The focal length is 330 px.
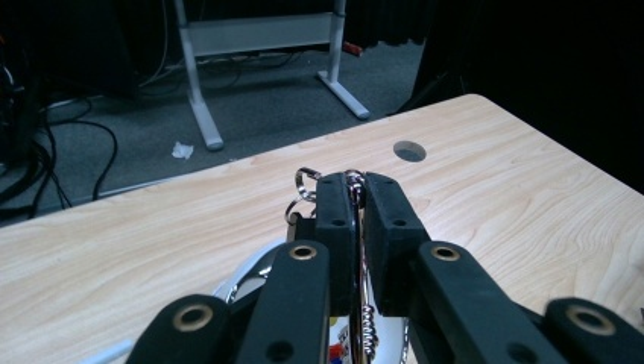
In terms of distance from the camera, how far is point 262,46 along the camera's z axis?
1.55m

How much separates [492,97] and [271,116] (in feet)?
3.15

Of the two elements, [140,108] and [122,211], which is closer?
[122,211]

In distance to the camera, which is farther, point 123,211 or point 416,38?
point 416,38

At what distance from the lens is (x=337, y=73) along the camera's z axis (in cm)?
179.7

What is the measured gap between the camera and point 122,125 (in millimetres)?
1435

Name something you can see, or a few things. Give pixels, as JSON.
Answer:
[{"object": "rings", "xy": [301, 184]}, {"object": "ball chain", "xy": [366, 322]}]

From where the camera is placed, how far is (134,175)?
124.5 centimetres

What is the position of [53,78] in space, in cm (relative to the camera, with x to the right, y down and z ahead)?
(-120.8, -47.0, 147.2)

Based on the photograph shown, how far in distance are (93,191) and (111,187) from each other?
2.31 inches

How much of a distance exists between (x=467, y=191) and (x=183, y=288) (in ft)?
1.19

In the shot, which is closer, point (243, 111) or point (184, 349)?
point (184, 349)

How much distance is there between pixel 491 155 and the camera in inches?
19.77

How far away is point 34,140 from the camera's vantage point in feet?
4.23

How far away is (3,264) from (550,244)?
0.58 meters

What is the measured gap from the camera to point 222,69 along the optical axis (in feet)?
6.09

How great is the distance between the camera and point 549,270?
1.192 ft

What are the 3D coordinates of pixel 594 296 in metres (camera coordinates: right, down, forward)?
(0.288, 0.121, 0.346)
